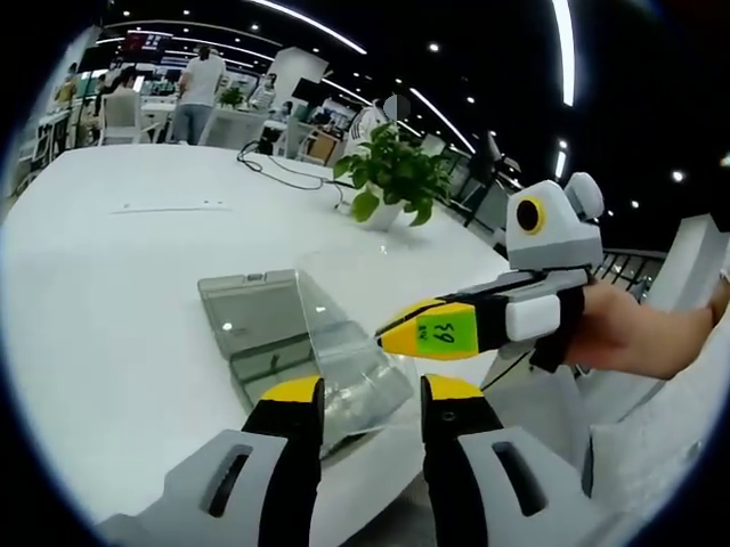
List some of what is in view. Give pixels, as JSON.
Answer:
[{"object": "open plastic box", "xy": [342, 381]}, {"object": "clear divider", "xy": [342, 308]}]

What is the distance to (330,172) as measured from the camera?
116.0 cm

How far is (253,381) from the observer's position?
209 mm

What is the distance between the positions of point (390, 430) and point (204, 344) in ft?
0.755

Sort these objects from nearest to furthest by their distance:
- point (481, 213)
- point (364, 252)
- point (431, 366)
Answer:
point (431, 366) < point (364, 252) < point (481, 213)

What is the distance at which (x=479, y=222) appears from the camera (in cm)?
534.9

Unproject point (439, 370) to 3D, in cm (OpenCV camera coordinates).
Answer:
(11.0, 15.8, 35.1)

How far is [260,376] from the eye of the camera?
0.218 meters

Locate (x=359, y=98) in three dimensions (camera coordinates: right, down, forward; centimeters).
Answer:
(-24.3, -390.5, 437.2)

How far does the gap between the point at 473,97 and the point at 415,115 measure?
5.472ft

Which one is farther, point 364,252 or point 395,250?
point 395,250

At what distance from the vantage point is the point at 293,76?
3387 millimetres

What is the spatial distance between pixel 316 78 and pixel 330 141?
5.425 feet

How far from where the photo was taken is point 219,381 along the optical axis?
0.188 meters

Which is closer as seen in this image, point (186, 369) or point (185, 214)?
point (186, 369)

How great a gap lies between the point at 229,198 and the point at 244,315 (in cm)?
38.5

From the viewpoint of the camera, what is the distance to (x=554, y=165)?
10.733ft

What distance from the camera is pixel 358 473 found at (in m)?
0.174
